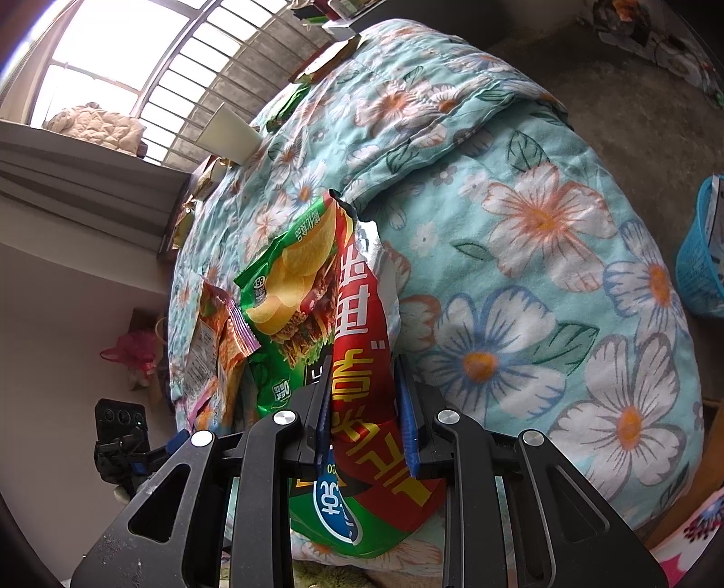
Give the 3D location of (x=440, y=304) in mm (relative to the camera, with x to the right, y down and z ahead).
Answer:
(34, 3, 133)

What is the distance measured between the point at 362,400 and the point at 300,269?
9.1 cm

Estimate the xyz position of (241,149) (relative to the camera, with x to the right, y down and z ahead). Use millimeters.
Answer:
(-171, -197, 302)

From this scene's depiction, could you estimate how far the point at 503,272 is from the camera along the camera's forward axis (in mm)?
114

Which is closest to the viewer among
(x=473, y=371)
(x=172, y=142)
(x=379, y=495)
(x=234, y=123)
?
(x=379, y=495)

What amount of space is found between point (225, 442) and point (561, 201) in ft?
0.539

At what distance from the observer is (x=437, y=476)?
67 millimetres

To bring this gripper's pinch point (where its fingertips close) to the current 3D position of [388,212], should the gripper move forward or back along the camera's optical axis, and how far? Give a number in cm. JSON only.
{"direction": "forward", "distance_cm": 3.2}

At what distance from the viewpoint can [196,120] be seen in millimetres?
1479

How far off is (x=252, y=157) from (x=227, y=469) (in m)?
0.356

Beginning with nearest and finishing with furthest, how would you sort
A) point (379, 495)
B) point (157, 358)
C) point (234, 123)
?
point (379, 495), point (234, 123), point (157, 358)

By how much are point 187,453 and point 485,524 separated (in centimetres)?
7.8

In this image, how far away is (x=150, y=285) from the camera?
1.008m

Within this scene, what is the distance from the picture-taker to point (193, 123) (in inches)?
58.33

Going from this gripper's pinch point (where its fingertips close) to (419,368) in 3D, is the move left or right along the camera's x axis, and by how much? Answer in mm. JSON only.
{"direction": "right", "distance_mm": 23}

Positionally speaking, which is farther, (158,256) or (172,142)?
(172,142)

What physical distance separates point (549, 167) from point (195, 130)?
2.385 meters

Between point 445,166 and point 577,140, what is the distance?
82 mm

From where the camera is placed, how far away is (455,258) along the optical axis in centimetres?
13.0

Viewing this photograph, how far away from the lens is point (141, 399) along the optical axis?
1.056 meters

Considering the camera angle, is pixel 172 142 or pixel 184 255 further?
pixel 172 142

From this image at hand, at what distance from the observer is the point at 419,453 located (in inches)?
2.70

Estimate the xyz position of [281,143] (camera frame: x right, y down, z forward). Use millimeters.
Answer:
(-97, -168, 259)

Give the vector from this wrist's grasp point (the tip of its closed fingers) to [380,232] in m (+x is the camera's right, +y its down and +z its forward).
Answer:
(0.005, -0.076, 0.033)

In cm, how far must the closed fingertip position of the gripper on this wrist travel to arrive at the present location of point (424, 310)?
4.1

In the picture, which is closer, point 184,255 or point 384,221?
point 384,221

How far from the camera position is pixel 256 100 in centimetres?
156.0
